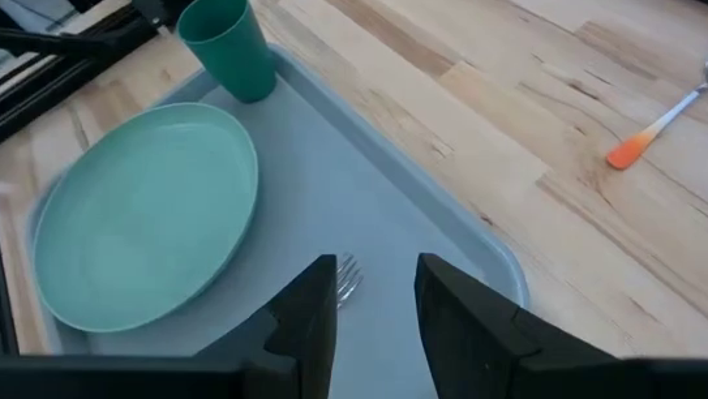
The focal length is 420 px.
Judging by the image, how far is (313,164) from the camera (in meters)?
0.423

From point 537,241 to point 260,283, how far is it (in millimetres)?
235

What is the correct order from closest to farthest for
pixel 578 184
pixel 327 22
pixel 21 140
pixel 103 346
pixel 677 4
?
pixel 578 184 → pixel 103 346 → pixel 677 4 → pixel 327 22 → pixel 21 140

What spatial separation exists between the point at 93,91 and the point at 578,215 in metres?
0.623

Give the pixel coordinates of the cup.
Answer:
(228, 46)

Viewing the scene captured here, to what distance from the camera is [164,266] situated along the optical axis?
0.404 meters

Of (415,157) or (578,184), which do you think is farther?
(415,157)

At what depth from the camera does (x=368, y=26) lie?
1.662 ft

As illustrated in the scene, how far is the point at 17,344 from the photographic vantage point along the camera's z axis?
41.0cm

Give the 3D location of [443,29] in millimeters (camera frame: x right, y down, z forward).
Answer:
(100, -190, 475)

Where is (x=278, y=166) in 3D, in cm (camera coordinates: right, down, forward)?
(-7.8, -3.4, 43.3)

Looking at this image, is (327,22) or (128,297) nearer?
(128,297)

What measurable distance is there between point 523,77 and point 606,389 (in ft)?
1.390

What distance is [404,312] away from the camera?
332 mm

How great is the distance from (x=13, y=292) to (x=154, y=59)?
34.4cm

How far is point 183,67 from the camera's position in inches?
21.95

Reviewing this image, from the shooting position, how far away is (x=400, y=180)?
381mm

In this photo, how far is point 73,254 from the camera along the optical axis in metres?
0.433
